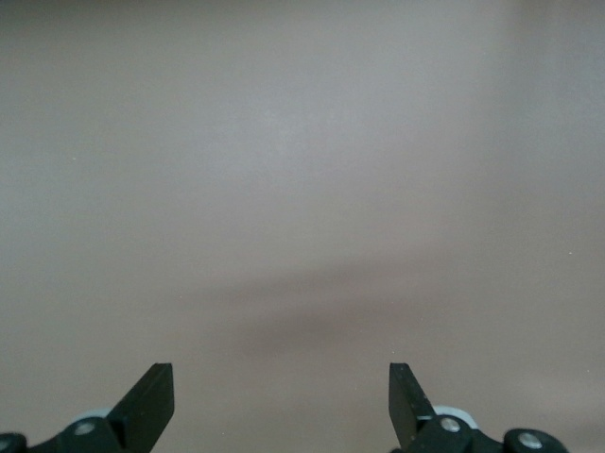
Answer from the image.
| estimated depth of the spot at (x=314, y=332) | 63.3 centimetres |
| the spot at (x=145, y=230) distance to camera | 60.5 centimetres |
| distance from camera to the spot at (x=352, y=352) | 63.9 centimetres |
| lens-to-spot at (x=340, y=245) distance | 61.5 centimetres |
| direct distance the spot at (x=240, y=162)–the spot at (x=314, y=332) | 31.3 centimetres |
